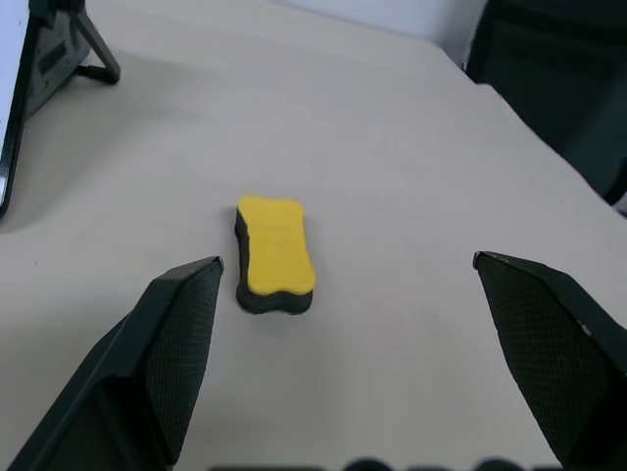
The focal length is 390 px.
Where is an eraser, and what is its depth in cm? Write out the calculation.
Pixel: (277, 275)
Opposite edges: (239, 255), (308, 254)
Apparent size = √((308 - 239)² + (255 - 254)²) = 69 px
Actual size ≈ 3.3 cm
Distance from the camera = focal length · actual size / apparent size = 390 · 3.3 / 69 = 18.7 cm
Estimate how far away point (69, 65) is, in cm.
25.1
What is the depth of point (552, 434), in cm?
7.2
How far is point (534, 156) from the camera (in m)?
0.395
